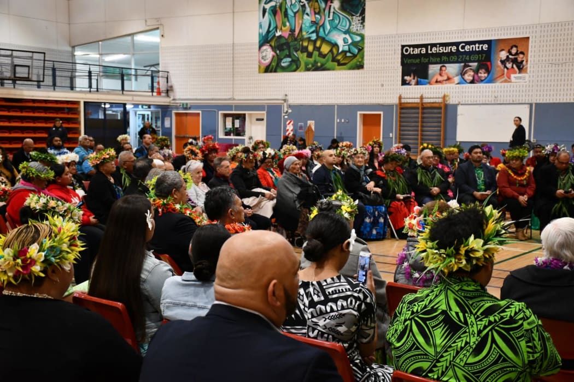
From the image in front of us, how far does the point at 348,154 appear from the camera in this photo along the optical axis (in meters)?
8.88

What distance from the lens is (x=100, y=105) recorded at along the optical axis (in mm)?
18016

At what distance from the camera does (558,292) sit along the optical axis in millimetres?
2805

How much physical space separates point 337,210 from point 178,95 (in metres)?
16.1

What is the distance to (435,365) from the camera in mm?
2047

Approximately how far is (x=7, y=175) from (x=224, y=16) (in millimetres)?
10948

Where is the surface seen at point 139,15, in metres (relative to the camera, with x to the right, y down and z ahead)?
(-5.11, -6.09, 19.53)

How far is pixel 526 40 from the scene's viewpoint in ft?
45.5

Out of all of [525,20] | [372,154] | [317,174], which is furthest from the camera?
[525,20]

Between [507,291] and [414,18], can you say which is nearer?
[507,291]

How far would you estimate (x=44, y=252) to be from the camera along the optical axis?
6.49 feet

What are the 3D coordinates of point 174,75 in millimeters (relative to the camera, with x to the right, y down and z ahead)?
(-3855, -3986, 19406)

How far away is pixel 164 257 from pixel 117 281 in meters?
0.89

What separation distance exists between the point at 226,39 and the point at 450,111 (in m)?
7.61

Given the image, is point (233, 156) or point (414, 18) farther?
point (414, 18)

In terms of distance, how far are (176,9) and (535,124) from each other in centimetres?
1190

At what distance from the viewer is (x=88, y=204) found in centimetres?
602

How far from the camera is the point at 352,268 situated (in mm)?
3395

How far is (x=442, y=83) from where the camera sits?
15.0 metres

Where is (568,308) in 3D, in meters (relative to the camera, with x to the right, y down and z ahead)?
(1.36, 0.57, 2.73)

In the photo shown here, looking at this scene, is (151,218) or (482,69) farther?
(482,69)

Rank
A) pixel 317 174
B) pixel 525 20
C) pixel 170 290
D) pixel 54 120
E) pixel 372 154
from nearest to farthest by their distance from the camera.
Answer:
pixel 170 290 → pixel 317 174 → pixel 372 154 → pixel 525 20 → pixel 54 120

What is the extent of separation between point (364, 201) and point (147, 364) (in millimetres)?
7234
